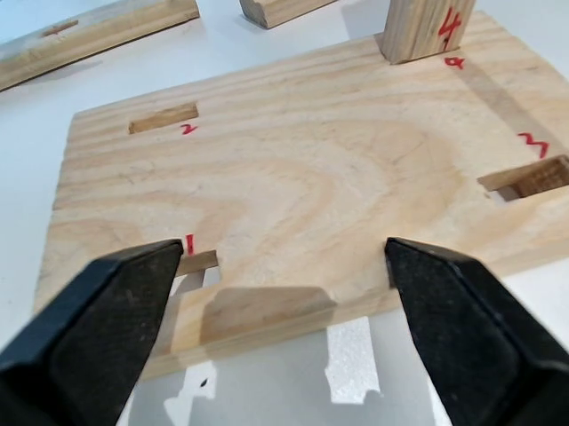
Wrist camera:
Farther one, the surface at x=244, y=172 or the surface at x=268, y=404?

the surface at x=244, y=172

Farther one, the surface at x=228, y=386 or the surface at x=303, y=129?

the surface at x=303, y=129

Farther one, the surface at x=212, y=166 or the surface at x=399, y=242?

the surface at x=212, y=166

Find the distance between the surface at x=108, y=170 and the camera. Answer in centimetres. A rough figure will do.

13 centimeters

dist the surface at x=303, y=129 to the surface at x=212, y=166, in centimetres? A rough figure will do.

5 centimeters

